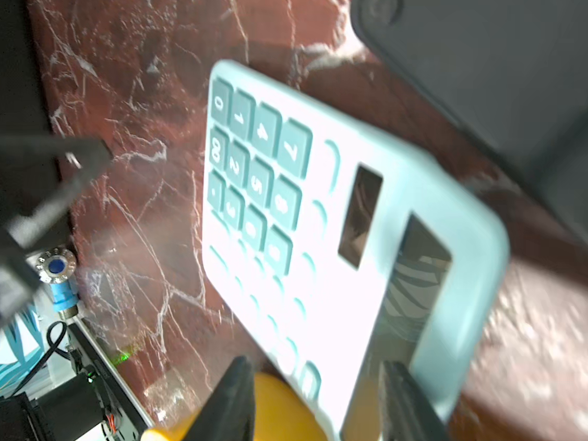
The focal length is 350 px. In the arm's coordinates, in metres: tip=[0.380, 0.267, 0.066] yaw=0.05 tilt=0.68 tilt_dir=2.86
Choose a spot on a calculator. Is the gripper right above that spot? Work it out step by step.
Calculator: pixel (356, 253)
Spot straight below the gripper: (367, 326)
Offset right in the image: about -0.007 m
Offset up in the image: about 0.021 m
Image right, in the arm's axes = (cos(yaw), sin(yaw)) = (cos(0.05), sin(0.05)) = (0.999, 0.050)
Image up, in the arm's axes = (-sin(yaw), cos(yaw)) = (-0.050, 0.999)
Move = offset right * image right + offset up * image up = -0.007 * (0.999, 0.050) + 0.021 * (-0.050, 0.999) = (-0.008, 0.021) m
Target = tip + move = (0.380, 0.267) + (-0.008, 0.021) = (0.372, 0.288) m
Length of the move = sqrt((-0.008)^2 + 0.021^2) = 0.022 m
Lined up (within 0.02 m)? 0.022 >= 0.02, so no
